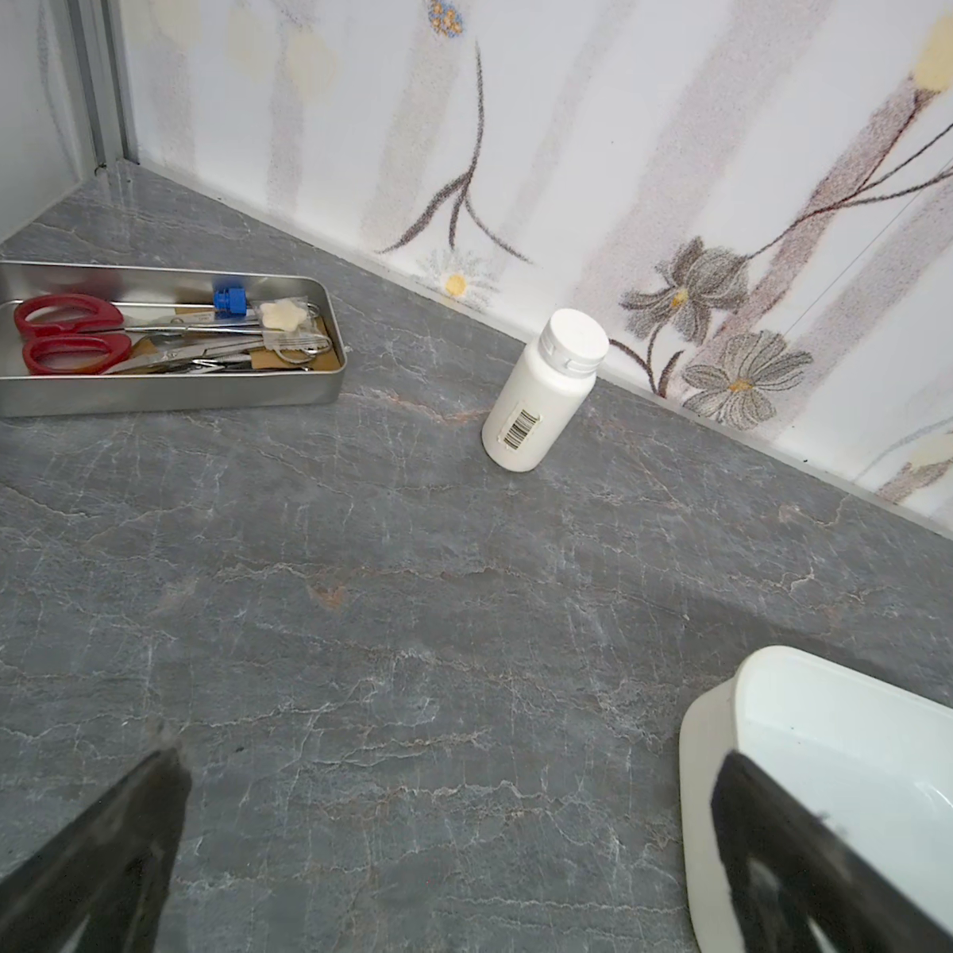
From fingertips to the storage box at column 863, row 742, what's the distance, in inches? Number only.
15.2
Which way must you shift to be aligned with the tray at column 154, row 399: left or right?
left
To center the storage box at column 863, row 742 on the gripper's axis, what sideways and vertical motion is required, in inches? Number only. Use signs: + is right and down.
[10.8, 8.4]
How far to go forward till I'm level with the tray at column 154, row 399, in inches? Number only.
9.2
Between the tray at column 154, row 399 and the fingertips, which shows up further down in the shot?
the fingertips
